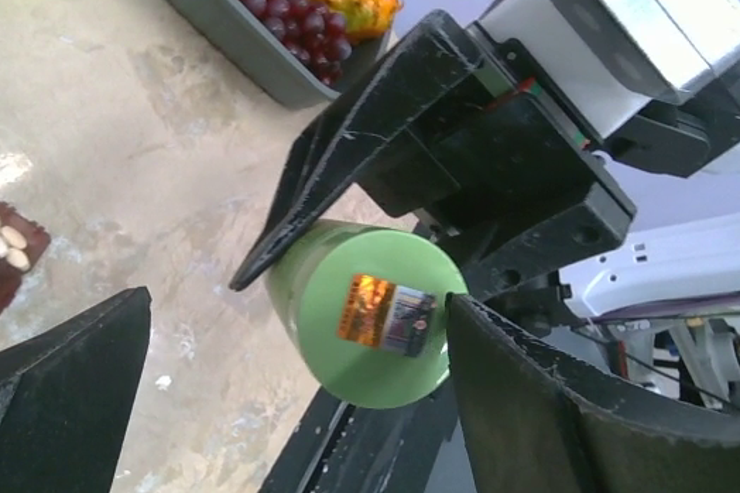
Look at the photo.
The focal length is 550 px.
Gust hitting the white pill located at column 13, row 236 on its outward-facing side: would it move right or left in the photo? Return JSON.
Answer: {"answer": "right"}
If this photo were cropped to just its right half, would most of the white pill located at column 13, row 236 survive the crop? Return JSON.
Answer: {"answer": "no"}
